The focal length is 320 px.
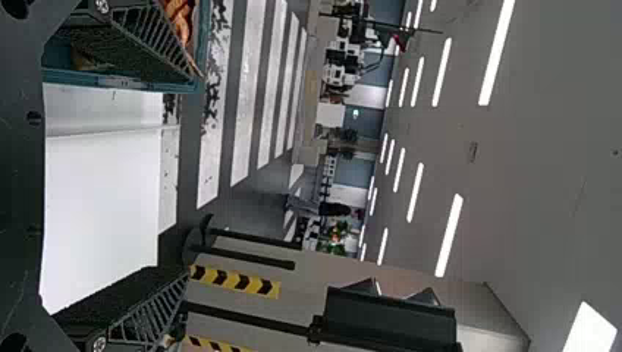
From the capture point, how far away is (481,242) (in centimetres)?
332.7

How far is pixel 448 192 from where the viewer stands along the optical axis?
4.641 metres

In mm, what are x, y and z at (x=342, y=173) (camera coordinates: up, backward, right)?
(34, -15502, 1523)

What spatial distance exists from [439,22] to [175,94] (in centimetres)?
681.7

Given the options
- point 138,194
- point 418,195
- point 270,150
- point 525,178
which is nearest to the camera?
point 138,194

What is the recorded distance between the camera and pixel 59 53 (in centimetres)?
41.4

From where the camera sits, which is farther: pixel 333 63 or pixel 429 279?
pixel 333 63

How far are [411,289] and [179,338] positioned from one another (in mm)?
1991

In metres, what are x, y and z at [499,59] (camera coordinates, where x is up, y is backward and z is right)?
(1.340, -3.667, 2.188)

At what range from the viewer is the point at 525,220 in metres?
2.632

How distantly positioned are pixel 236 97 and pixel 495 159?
2.753 metres

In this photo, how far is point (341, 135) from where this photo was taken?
15074 mm

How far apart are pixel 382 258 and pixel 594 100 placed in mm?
7187

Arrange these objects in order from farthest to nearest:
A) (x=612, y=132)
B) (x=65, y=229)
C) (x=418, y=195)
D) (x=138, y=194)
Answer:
(x=418, y=195), (x=612, y=132), (x=138, y=194), (x=65, y=229)

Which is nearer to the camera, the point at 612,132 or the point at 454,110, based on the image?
the point at 612,132

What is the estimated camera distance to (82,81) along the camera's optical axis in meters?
0.275

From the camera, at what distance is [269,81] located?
4.109 m

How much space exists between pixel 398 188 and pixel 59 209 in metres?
8.448

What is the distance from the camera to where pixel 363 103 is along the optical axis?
1479.6 cm

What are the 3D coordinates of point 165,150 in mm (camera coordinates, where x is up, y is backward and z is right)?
(156, -2041, -940)

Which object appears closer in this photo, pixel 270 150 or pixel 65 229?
pixel 65 229

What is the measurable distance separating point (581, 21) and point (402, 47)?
3.956 meters

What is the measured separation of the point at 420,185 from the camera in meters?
6.307
